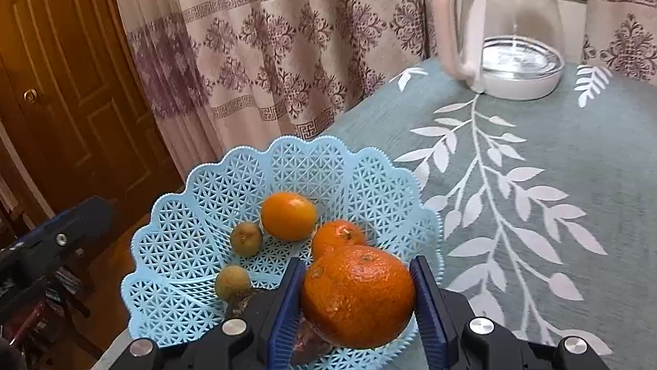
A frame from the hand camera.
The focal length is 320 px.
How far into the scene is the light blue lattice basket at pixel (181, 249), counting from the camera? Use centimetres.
Roughly 22 centimetres.
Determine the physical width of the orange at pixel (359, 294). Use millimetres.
About 38 millimetres.
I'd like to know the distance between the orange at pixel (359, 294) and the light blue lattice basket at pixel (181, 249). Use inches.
I'd say 8 inches.
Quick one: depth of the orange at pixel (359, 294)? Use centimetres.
Somewhere near 10 centimetres.
